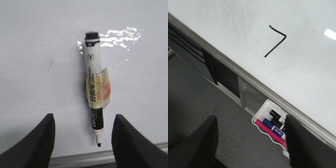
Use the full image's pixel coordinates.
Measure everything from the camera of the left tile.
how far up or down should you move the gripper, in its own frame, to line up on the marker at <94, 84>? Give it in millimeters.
2 mm up
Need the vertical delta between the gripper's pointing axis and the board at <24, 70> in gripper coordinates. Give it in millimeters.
10 mm up
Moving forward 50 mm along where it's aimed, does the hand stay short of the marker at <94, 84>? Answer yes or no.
yes
